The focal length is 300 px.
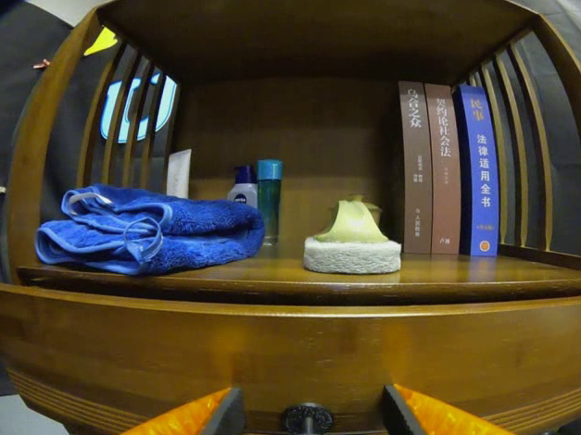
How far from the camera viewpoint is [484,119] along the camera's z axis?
1.066ft

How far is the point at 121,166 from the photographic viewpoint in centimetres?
38.5

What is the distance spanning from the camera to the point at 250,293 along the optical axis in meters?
0.17

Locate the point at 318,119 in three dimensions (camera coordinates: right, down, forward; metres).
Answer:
(0.046, -0.204, 0.522)

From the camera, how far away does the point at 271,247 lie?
1.328 ft

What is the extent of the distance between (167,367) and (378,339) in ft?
0.34

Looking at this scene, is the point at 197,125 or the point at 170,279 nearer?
the point at 170,279

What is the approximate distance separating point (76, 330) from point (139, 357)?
1.84 inches

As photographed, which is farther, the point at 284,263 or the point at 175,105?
the point at 175,105

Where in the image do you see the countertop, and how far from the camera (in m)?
(457, 278), 0.176 m

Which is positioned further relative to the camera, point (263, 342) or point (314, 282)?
point (314, 282)

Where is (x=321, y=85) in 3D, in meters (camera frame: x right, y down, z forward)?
(0.051, -0.292, 0.528)

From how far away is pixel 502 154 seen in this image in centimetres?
34.4

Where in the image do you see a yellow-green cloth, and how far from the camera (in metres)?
[353, 222], 0.220 metres

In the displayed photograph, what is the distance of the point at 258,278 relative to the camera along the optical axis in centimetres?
18.5

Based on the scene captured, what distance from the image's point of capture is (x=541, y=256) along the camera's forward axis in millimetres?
254

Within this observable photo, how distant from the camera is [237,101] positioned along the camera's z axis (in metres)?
0.54

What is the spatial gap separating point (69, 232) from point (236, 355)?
0.19m

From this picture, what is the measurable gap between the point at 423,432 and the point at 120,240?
8.35 inches
